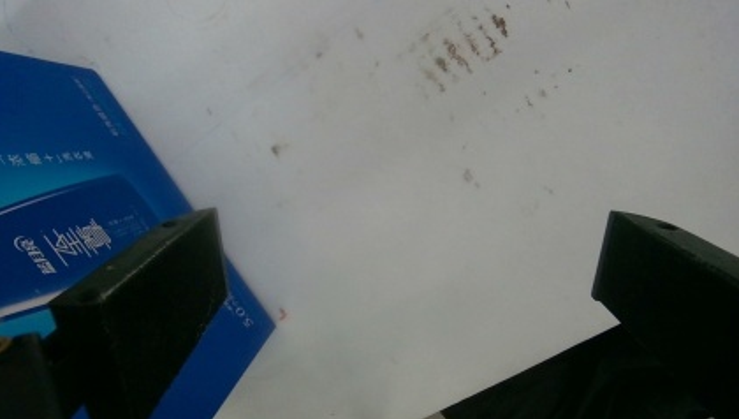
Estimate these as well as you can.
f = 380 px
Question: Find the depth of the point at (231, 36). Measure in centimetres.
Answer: It's 27.3 cm away.

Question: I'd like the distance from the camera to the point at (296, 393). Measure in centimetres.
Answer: It's roughly 33.5 cm from the lens.

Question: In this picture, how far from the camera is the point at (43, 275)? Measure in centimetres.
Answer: Maybe 17.7 cm.

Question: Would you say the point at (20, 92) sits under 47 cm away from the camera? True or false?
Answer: true

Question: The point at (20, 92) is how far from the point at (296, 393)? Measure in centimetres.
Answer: approx 29.1 cm

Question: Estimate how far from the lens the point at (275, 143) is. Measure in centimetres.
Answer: Estimated at 28.7 cm.

